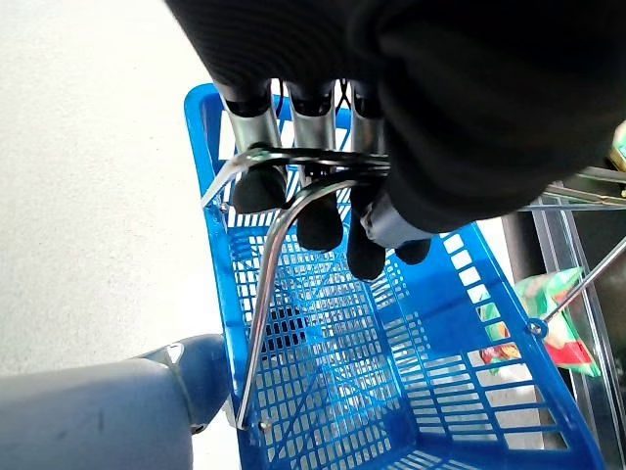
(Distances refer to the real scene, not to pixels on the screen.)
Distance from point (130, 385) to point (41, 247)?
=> 361 millimeters.
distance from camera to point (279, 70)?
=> 81 millimeters.
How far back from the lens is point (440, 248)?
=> 384 millimeters.
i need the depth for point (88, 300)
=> 374 millimeters.
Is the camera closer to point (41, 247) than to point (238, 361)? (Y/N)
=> N.
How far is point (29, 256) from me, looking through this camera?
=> 366 millimeters.
